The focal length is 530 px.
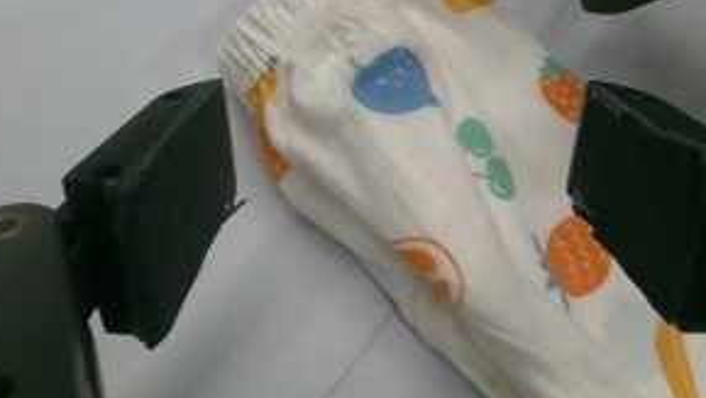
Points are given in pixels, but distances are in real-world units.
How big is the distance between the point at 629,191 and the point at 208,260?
0.11 metres

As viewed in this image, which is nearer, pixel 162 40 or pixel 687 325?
pixel 687 325

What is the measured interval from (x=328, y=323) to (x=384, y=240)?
0.100 ft

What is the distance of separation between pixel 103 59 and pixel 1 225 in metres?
0.12

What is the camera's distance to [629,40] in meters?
0.26

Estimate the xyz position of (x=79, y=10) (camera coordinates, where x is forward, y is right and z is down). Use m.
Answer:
(0.175, -0.092, -0.063)

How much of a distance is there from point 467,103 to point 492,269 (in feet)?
0.23

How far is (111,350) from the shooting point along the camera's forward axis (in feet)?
0.46

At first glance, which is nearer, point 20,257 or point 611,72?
point 20,257

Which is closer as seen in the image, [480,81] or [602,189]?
[602,189]

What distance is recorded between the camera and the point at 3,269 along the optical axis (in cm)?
6.2

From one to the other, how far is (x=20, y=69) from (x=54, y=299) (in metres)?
0.14

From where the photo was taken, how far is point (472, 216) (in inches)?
5.98

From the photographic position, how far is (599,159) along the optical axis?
0.10 metres

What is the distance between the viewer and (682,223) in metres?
0.08

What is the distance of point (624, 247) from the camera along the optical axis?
0.10m

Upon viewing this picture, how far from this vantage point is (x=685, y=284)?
0.08 meters

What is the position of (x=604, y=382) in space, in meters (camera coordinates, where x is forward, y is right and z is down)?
(0.162, 0.077, 0.056)

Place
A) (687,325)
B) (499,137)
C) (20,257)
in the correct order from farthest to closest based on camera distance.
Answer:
(499,137), (687,325), (20,257)

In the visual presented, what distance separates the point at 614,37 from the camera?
25.3 centimetres

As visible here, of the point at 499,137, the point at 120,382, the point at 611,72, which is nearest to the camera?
the point at 120,382

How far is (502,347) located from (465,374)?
0.84 inches

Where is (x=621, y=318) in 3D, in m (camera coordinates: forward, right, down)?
(0.189, 0.096, 0.043)
